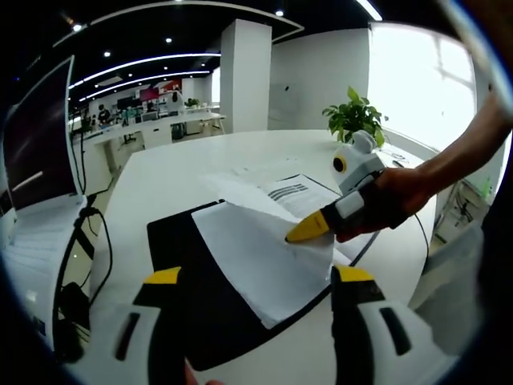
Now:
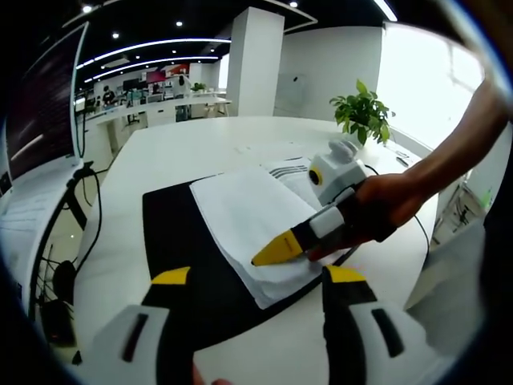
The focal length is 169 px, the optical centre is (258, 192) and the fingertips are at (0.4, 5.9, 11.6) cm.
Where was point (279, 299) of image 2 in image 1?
[284, 318]
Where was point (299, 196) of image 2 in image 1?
[298, 217]
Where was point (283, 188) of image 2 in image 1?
[282, 211]
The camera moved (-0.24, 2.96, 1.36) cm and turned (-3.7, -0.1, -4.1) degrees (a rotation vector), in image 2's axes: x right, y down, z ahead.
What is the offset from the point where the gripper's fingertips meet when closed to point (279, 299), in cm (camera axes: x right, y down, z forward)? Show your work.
Match in image 1: (284, 318)
Lens distortion: too large to triangulate
Depth: about 17.5 cm
Right of the camera: about 2.6 cm
Down from the camera: about 13.1 cm
From the fingertips = (right, down, depth) - fingertips = (2.6, 13.1, 17.5) - (0.4, 5.9, 11.6) = (2.2, 7.2, 5.9) cm
Between the fingers? no
